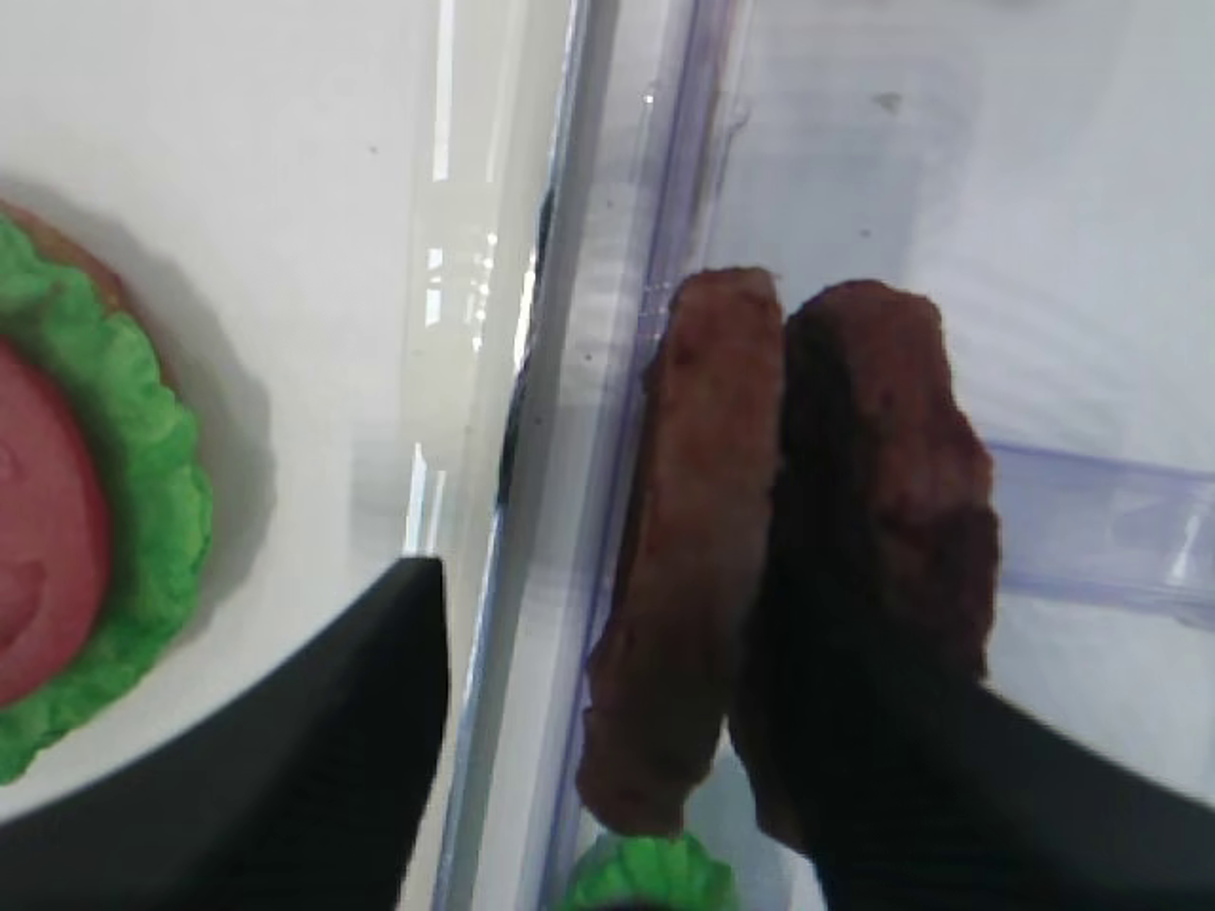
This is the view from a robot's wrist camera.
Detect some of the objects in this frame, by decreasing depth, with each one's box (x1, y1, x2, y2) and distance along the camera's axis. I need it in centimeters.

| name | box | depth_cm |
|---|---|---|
| clear plastic container | [570, 0, 1215, 909] | 19.4 |
| green toy lettuce | [0, 214, 213, 782] | 16.7 |
| brown toy meat strip | [0, 199, 127, 313] | 16.5 |
| red toy tomato slice | [0, 340, 110, 706] | 16.0 |
| brown toy meat strip | [731, 281, 999, 850] | 11.3 |
| brown toy meat strip | [577, 270, 784, 835] | 11.2 |

